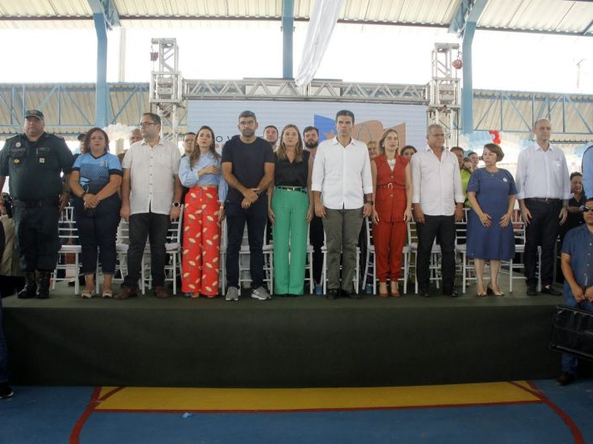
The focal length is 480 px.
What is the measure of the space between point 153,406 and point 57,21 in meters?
12.7

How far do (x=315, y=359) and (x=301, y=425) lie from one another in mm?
531

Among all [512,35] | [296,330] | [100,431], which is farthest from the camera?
[512,35]

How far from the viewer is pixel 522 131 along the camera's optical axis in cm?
1457

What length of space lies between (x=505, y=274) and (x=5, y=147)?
4.66m

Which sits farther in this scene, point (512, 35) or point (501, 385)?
point (512, 35)

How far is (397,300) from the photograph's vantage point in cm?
323

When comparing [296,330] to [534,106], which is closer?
[296,330]

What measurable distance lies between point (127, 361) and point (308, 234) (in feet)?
5.03

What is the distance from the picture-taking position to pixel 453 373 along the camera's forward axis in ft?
9.81

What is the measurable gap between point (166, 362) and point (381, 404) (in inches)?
51.5

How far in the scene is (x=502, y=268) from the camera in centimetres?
560

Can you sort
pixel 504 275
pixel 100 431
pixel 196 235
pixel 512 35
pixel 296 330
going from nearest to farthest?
pixel 100 431 → pixel 296 330 → pixel 196 235 → pixel 504 275 → pixel 512 35

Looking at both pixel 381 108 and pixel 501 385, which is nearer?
pixel 501 385

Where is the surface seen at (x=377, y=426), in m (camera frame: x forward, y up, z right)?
(2.42, -1.04, 0.42)

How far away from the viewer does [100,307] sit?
9.71 ft

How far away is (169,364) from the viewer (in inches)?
116

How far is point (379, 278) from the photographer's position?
3.43m

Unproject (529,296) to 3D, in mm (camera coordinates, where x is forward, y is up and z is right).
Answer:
(3449, -547, 1707)

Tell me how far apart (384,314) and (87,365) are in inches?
72.9

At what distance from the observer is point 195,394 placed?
2858mm

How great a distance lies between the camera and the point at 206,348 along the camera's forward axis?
2.92 meters

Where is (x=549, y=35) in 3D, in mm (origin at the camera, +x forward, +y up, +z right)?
(13049, 5191, 7021)
